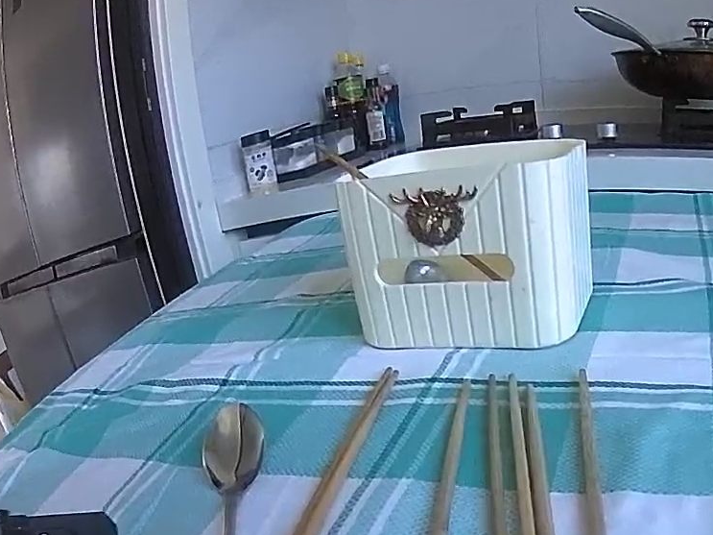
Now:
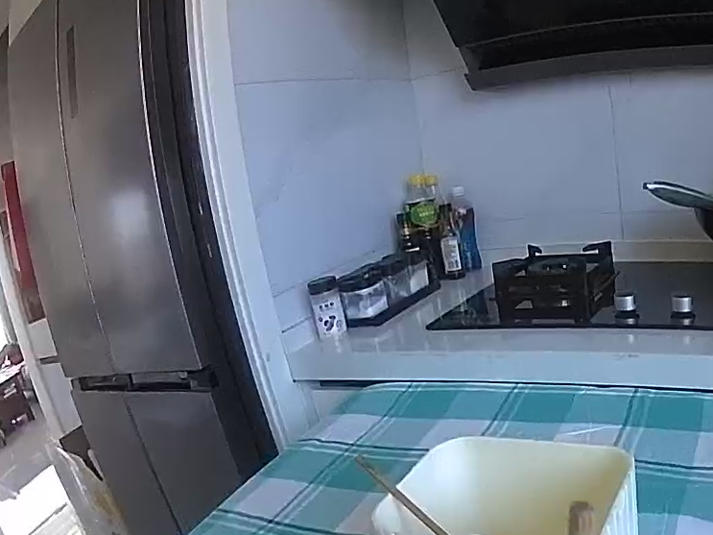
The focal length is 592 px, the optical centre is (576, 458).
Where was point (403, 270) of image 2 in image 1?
[331, 132]
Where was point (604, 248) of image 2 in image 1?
[526, 106]
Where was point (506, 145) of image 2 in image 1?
[432, 26]
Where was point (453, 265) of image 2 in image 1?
[378, 136]
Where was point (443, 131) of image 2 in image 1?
[371, 17]
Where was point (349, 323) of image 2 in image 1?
[279, 175]
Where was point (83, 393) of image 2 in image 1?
[6, 302]
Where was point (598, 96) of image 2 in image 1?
out of view
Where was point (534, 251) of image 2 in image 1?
[459, 111]
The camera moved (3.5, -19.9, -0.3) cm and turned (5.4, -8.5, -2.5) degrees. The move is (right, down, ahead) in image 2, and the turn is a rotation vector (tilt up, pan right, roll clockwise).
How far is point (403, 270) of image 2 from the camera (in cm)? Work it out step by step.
Match in image 1: (331, 132)
Lens distortion: too large to triangulate
Depth by eye ~ 111.4 cm
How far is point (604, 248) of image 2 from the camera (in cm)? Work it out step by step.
Match in image 1: (526, 106)
Lens distortion: too large to triangulate
Depth by eye ~ 110.1 cm
